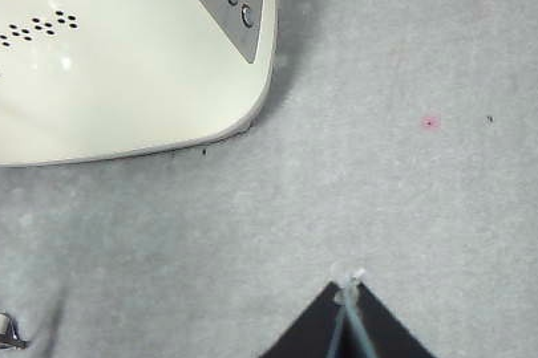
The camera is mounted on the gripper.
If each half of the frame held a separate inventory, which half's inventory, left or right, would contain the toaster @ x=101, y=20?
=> left
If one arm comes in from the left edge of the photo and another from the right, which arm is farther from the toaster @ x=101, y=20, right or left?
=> right
